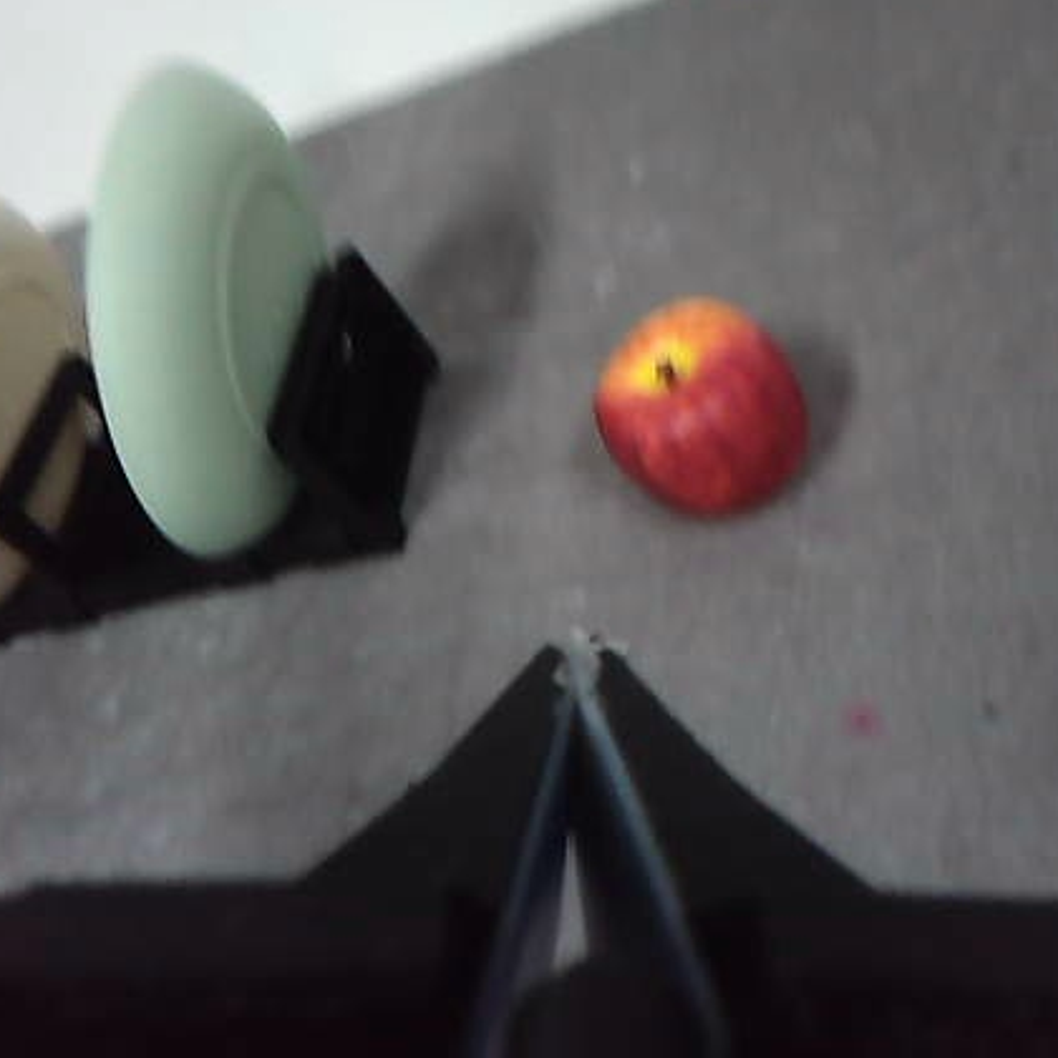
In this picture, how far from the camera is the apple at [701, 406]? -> That's 375 millimetres.
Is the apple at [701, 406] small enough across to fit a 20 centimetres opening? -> Yes.
